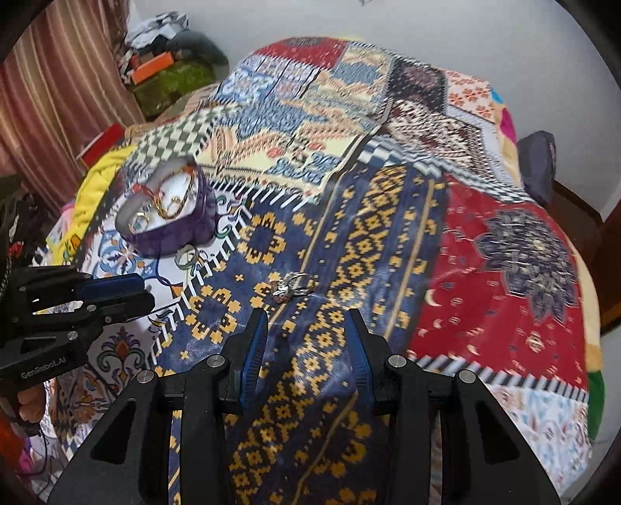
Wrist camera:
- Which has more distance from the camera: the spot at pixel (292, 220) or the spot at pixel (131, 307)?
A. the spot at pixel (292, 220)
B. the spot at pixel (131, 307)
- A. the spot at pixel (292, 220)
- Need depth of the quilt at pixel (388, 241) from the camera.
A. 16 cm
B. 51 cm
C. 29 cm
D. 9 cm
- A. 16 cm
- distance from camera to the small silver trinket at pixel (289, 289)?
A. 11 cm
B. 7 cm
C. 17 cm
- C. 17 cm
